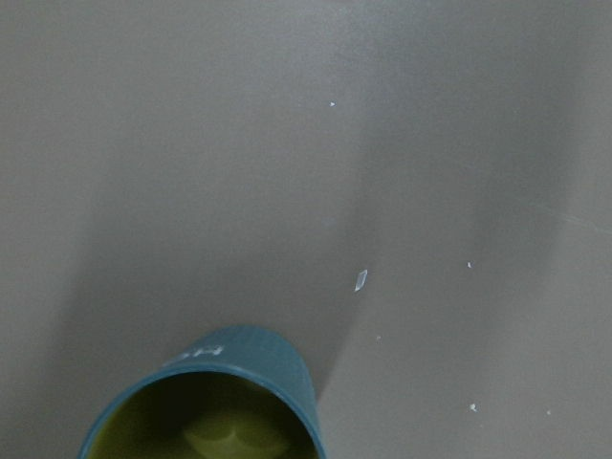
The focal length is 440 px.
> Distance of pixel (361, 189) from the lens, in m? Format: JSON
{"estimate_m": 0.251}
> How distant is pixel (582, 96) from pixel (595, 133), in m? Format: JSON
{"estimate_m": 0.023}
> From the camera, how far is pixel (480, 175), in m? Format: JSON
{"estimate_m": 0.253}
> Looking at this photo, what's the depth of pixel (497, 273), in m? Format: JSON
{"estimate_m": 0.251}
